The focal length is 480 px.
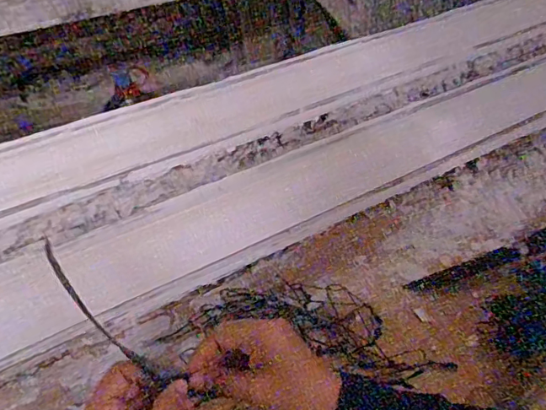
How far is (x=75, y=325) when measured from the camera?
49.6 centimetres

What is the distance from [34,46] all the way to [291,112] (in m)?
0.858

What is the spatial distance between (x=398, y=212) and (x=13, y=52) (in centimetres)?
104.6

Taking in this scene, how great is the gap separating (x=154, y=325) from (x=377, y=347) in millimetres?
231

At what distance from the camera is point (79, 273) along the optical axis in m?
0.513

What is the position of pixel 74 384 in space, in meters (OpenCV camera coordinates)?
(-0.186, 0.170, 0.454)

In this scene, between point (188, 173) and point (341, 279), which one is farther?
point (188, 173)

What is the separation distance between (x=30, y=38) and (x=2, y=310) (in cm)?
96.6

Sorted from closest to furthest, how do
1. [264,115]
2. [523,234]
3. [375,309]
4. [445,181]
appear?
[375,309] < [523,234] < [445,181] < [264,115]

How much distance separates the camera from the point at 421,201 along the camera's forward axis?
2.033ft

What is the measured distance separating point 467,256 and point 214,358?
1.034 feet

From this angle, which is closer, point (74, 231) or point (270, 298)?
point (270, 298)

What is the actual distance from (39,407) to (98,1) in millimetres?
1195

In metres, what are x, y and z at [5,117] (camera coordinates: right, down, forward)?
(-0.641, -0.206, 1.220)

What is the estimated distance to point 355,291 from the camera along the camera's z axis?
52.8cm

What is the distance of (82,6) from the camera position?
1.342 metres

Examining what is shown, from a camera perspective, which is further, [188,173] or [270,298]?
[188,173]

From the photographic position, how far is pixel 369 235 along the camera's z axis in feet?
1.912

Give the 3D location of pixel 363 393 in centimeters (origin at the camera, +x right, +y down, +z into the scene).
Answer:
(8.5, 17.7, 43.1)

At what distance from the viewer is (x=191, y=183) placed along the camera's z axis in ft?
2.130

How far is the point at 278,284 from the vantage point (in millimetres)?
529

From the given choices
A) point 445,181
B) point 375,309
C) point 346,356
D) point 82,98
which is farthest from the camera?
point 82,98

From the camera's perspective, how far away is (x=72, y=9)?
4.350 ft
